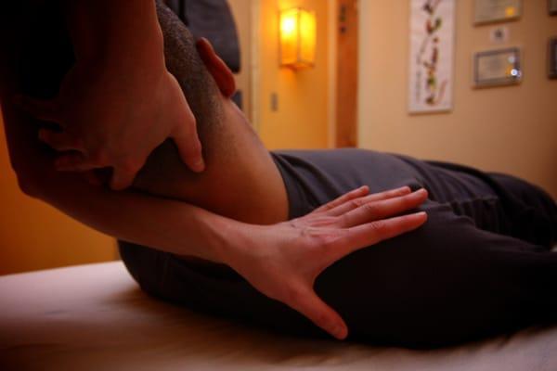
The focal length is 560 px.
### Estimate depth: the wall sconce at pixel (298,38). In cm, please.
242.8 centimeters or so.

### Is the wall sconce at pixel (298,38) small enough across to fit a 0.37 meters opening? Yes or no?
yes

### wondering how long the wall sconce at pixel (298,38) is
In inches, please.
It's about 10.6 inches long.

